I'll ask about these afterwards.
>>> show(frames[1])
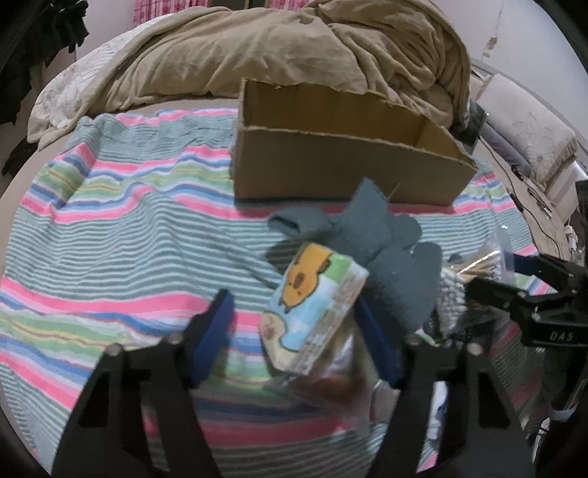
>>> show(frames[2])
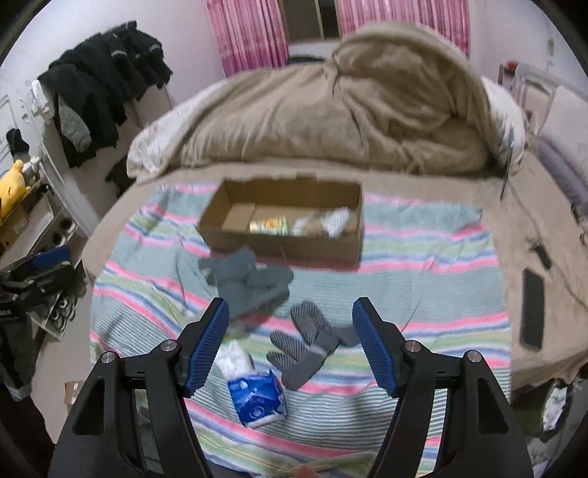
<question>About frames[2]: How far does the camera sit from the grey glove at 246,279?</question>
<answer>310 millimeters</answer>
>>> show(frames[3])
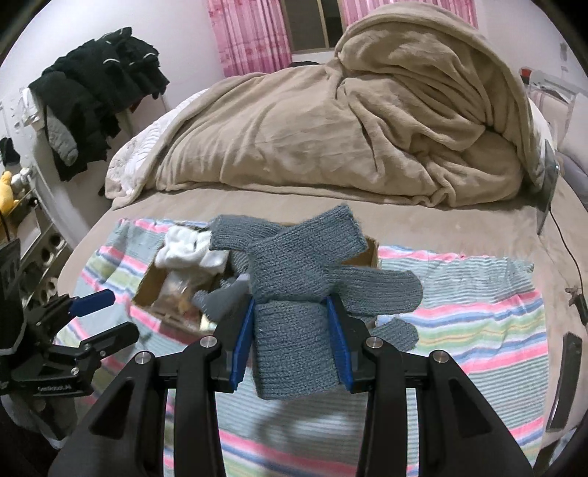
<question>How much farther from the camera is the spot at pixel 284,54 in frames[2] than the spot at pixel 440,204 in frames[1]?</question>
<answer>1808 millimeters</answer>
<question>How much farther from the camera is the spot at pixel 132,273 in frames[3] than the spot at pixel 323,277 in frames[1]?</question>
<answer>245 millimeters</answer>
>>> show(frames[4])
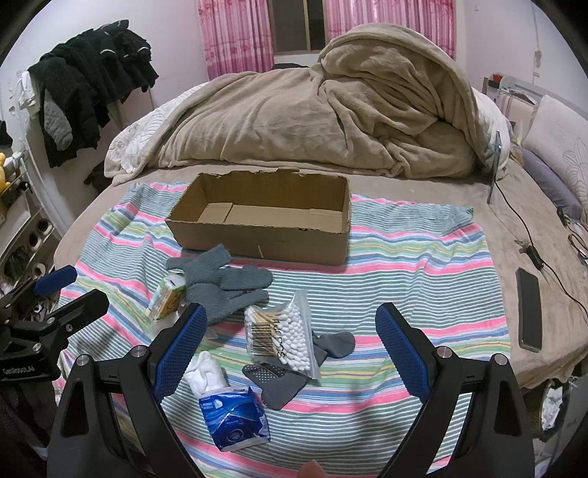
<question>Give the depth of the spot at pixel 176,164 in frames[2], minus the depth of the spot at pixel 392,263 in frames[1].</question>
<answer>566 millimeters</answer>
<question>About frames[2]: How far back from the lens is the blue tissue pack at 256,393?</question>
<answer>220 millimeters</answer>
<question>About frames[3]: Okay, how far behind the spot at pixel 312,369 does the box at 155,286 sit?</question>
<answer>150 millimeters</answer>
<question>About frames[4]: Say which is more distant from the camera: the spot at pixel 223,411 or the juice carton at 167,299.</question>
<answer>The juice carton at 167,299</answer>
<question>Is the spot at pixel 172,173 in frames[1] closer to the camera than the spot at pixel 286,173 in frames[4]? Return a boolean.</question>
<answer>True</answer>
